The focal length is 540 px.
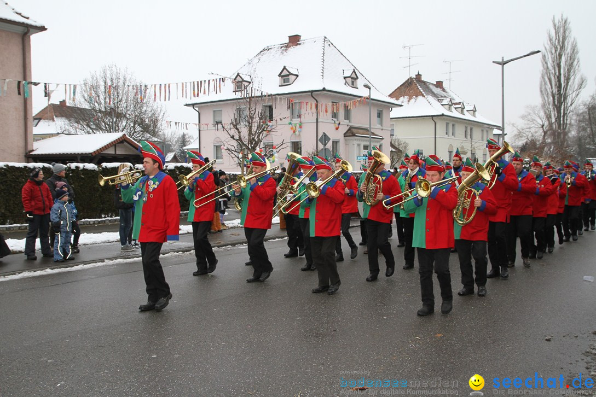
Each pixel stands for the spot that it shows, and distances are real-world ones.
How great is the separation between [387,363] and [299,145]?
3787cm

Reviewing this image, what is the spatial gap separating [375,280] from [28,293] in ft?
16.4

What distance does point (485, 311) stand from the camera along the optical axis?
6.48 m

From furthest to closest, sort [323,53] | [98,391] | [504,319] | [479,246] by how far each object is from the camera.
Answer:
[323,53] > [479,246] > [504,319] > [98,391]

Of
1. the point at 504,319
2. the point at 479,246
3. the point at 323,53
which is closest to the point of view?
the point at 504,319

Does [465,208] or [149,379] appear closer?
[149,379]

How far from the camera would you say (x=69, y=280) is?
839 centimetres

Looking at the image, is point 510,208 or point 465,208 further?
point 510,208

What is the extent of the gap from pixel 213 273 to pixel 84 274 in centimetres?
215

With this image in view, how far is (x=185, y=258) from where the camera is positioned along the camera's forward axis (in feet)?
34.6

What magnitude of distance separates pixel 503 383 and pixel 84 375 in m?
3.42

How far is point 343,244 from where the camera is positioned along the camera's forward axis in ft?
41.9

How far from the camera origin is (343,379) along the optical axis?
4.37 m

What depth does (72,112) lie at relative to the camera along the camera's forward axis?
46.9m

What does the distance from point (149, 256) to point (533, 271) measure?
6.42 meters

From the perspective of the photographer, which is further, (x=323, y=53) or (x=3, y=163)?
(x=323, y=53)

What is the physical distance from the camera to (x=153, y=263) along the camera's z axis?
648 centimetres

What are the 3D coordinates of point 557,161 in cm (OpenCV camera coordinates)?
(1748, -253, 3622)

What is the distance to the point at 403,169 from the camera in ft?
41.9

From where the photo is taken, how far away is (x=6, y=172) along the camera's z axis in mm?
14312

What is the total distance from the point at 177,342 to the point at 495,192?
18.7 ft

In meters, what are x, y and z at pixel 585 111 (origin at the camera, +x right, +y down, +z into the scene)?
(33.34, -10.11, 62.25)

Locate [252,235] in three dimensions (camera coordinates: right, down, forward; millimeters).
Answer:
(-707, 575, 8367)
